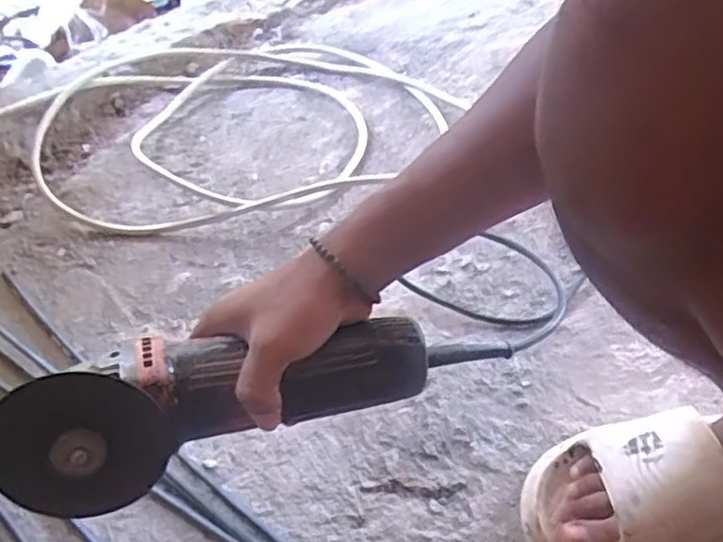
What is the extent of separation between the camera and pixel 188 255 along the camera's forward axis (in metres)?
0.718

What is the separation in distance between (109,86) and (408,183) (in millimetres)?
618

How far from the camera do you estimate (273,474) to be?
0.534 meters

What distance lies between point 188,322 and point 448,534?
32.2 cm

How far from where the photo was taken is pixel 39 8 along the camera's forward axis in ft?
4.670

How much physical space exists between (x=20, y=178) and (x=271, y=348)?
598 mm

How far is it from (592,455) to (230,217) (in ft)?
1.481

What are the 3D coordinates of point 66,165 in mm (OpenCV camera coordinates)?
(-366, -126, 868)

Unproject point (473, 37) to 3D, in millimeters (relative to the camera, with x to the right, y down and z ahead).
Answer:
(161, -325, 1009)

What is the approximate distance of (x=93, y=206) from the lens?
0.784 metres

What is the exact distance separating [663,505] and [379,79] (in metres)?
0.677

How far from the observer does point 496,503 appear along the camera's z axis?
505 mm

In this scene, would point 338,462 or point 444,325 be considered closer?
point 338,462

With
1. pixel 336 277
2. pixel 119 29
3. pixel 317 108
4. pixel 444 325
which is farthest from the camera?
pixel 119 29

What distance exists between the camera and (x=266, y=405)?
1.334ft

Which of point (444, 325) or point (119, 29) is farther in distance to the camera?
point (119, 29)

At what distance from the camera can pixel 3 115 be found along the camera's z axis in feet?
2.708

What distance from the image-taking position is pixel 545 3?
3.522ft

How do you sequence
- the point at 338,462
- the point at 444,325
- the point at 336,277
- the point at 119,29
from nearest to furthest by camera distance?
the point at 336,277 → the point at 338,462 → the point at 444,325 → the point at 119,29

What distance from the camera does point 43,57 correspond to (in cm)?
97.7

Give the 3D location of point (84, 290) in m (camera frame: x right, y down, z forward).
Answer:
(-0.282, 0.023, 0.697)

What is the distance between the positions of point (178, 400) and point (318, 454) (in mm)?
179
